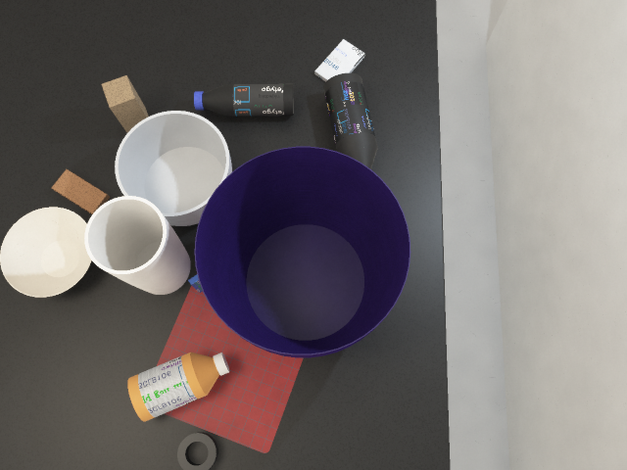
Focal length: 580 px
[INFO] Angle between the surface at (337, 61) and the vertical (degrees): 90
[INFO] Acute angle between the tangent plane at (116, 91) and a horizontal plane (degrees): 0
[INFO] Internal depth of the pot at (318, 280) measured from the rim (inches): 8
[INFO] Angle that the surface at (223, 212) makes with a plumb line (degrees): 4
